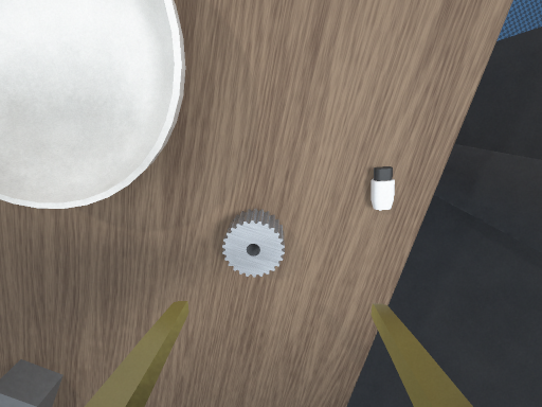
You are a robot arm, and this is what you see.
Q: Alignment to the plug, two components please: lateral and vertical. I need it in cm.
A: 6.3 right, 2.6 up
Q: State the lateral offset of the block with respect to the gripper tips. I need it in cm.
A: 19.8 left
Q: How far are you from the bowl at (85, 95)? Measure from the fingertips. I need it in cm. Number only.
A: 16.7
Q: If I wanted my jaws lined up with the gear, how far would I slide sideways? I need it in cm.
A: 1.5 left
